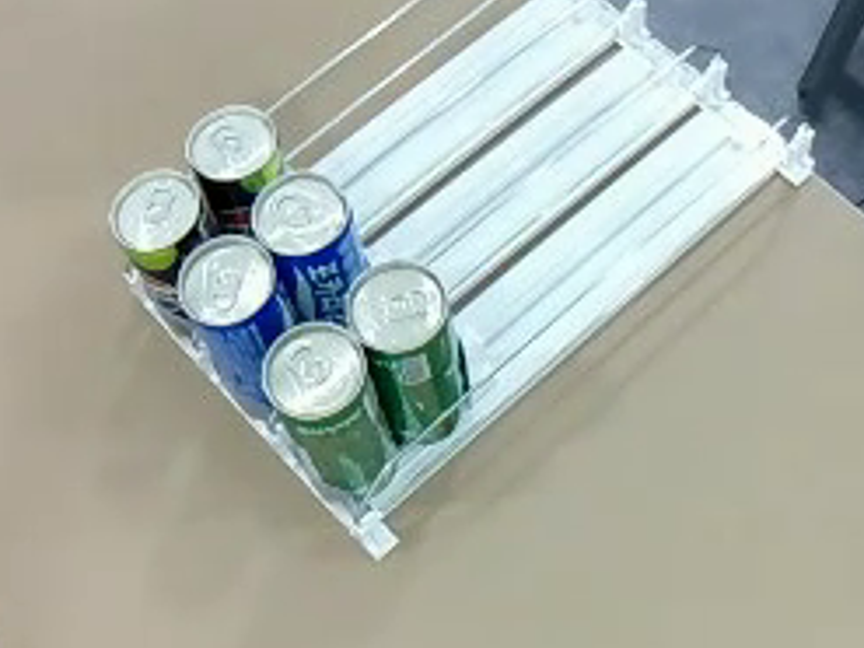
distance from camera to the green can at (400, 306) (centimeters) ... 61.9
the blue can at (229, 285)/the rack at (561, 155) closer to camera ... blue can
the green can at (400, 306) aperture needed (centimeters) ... 4.6
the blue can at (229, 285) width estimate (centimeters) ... 4.5
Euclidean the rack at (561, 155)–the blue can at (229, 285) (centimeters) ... 27.2
